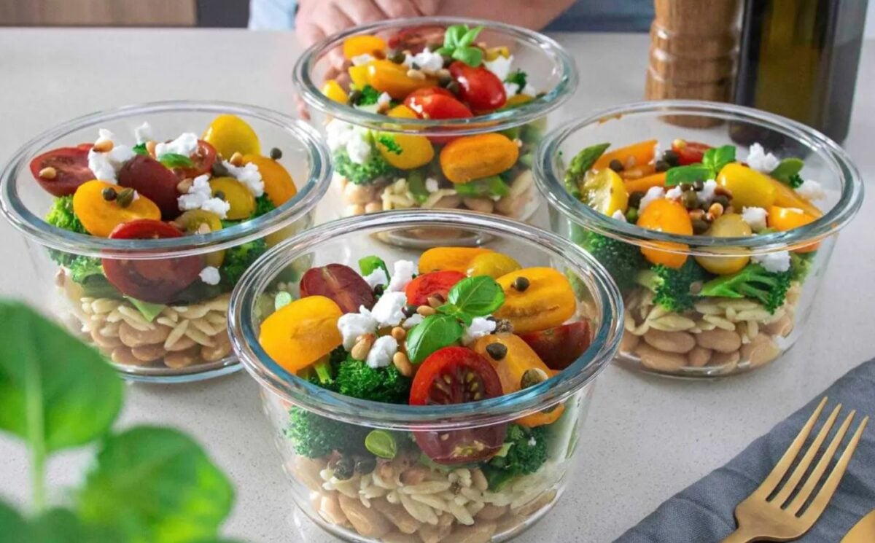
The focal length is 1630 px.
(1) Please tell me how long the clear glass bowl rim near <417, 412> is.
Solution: 0.152 m
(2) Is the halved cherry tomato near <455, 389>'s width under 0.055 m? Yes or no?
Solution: yes
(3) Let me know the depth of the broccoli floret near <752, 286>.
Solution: 0.719 m
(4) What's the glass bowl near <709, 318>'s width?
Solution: 0.137 m
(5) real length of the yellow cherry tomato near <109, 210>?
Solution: 0.039 m
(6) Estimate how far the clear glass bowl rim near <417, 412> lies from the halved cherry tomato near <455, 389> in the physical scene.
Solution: 0.027 m
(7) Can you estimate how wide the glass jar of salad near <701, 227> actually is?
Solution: 0.139 m
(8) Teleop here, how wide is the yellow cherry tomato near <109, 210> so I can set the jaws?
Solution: 0.024 m
